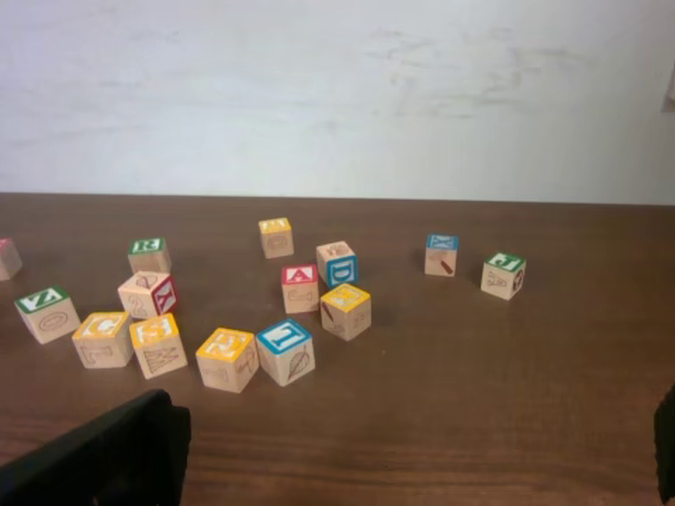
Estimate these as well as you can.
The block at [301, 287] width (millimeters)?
31 mm

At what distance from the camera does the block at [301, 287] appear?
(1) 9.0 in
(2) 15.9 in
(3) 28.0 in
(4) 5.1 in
2

